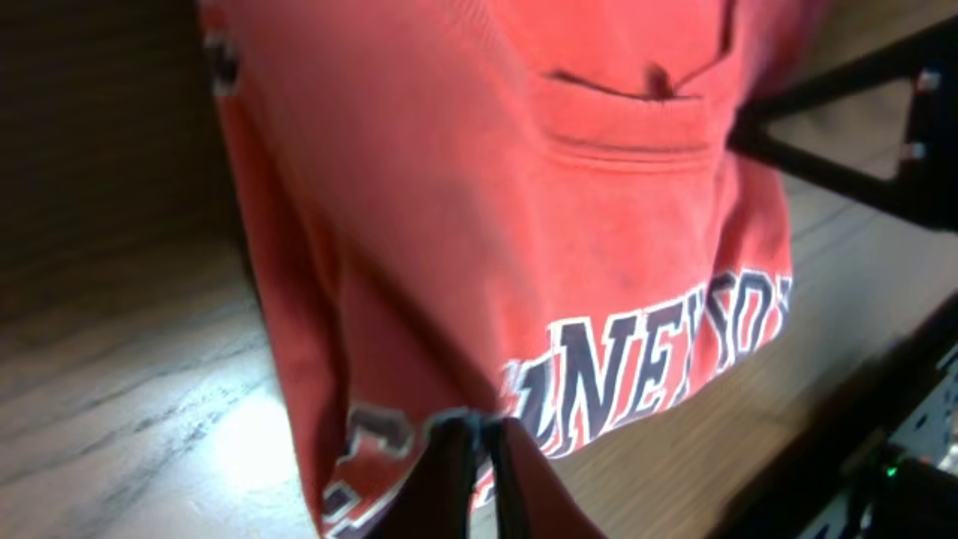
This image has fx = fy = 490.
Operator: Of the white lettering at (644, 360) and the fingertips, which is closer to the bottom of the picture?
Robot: The fingertips are closer to the bottom edge than the white lettering at (644, 360).
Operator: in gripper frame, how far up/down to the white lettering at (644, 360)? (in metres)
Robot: You'd move 0.036 metres down.
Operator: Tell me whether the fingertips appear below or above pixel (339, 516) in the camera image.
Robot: In the camera image, the fingertips are above pixel (339, 516).
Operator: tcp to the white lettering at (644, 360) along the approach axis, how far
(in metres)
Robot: 0.075 metres ahead.
